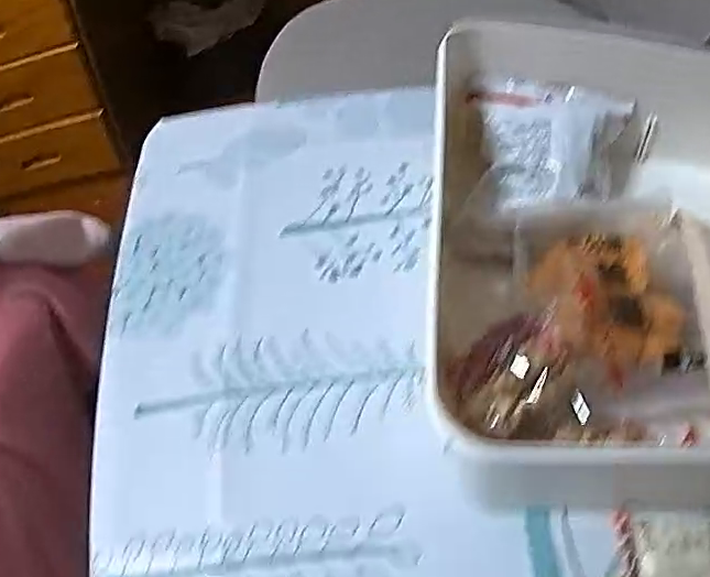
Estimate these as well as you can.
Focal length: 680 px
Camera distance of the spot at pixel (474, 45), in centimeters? Looks like 36.4 centimeters.
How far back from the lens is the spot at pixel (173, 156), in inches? Around 17.5 inches.
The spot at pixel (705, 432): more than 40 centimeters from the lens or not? nope
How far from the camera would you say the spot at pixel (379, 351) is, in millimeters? Estimated at 344 millimeters.
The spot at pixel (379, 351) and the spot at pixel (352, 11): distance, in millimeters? 689 millimeters or so.
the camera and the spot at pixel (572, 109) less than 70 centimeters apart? yep
